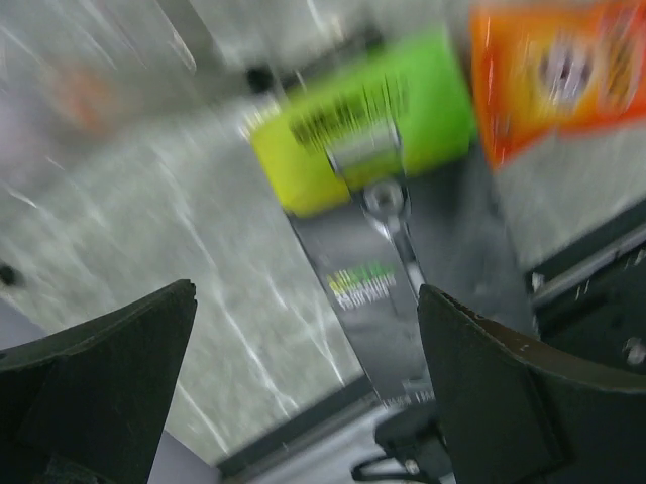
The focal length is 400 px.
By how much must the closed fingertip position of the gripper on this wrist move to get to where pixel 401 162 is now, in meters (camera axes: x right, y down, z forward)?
(0.042, -0.055, 0.031)

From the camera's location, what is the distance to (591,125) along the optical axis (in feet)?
0.60

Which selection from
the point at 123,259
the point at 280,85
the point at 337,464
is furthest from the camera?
the point at 337,464

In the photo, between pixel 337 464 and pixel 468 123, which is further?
pixel 337 464

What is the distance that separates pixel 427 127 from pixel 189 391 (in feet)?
0.95

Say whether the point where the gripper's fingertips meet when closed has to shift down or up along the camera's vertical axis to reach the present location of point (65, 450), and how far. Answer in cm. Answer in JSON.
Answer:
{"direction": "down", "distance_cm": 2.2}

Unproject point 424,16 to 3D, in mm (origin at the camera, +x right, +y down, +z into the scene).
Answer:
(53, -117, 201)

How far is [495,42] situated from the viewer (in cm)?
17.7

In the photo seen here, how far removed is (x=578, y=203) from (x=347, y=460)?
0.27 metres

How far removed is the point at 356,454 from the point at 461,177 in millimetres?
259

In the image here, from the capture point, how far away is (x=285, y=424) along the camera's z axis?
335 millimetres

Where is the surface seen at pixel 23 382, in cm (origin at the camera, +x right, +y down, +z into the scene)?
(-4.9, 2.3, 6.4)

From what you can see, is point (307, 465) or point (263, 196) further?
point (307, 465)

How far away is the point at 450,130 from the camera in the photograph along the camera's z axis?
0.17 metres

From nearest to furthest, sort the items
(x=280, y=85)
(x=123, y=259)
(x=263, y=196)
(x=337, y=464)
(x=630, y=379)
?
(x=630, y=379), (x=280, y=85), (x=263, y=196), (x=123, y=259), (x=337, y=464)

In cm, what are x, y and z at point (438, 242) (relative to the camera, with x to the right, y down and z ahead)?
(5.7, -0.1, 19.3)

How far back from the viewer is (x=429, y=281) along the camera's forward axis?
0.20m

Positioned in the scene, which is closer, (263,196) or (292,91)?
(292,91)

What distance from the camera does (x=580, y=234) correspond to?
23.3 centimetres

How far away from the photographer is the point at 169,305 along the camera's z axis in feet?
0.41

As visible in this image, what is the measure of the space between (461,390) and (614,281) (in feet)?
0.65

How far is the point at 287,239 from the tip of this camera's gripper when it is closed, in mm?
118

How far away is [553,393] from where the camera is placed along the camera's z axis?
0.203 feet

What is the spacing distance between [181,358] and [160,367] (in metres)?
0.02

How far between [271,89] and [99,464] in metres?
0.20

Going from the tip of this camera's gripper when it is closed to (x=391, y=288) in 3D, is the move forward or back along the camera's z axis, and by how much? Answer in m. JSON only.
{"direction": "forward", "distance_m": 0.058}

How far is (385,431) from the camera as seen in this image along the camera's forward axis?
0.31 meters
